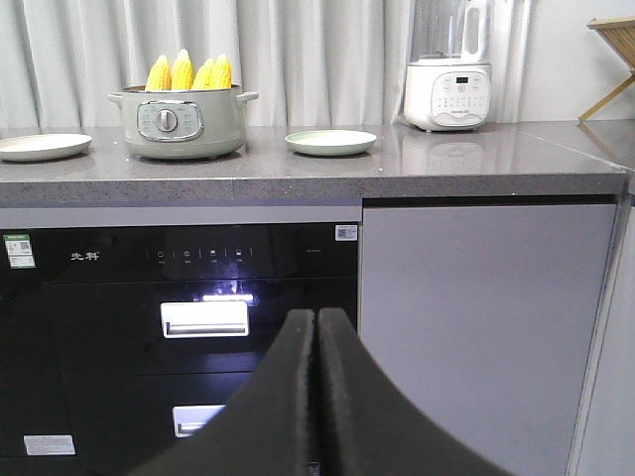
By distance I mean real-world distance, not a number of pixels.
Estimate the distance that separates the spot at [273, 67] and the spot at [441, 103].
About 0.48 m, straight-line.
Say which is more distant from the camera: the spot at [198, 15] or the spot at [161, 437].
I'd go with the spot at [198, 15].
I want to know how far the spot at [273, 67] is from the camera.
Its depth is about 1.39 m.
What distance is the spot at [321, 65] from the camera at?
I'd estimate 1.39 m.
